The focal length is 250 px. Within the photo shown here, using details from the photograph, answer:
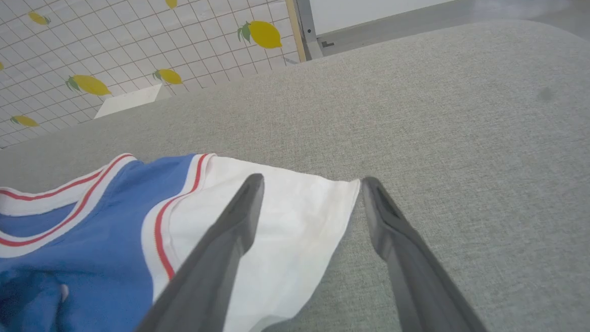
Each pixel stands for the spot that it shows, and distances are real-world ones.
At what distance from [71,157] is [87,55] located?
2.136 feet

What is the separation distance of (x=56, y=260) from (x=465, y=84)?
33.5 centimetres

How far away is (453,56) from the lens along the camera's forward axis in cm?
23.6

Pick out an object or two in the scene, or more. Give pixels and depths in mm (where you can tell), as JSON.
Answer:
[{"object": "lemon-patterned tiled sheet", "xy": [132, 38], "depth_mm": 696}, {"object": "metal frame leg", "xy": [303, 18]}]

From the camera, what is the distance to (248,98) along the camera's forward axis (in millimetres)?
268

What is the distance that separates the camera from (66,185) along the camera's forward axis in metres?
0.228

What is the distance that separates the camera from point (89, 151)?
27.4cm

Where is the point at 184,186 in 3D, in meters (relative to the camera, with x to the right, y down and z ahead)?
(-0.082, 0.015, 0.189)

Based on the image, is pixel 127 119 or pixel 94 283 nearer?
pixel 94 283

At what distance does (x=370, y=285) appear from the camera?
0.132m

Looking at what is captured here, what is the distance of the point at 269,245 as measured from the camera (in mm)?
149

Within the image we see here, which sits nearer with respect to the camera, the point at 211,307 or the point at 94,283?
the point at 211,307

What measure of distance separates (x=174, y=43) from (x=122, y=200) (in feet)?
2.212

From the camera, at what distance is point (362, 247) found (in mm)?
144

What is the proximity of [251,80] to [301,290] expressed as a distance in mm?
236

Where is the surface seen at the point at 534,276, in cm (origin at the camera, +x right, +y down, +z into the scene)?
(12.2, 5.6, 11.9)

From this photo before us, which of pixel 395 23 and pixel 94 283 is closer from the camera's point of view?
pixel 94 283

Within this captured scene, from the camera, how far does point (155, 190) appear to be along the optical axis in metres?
0.198
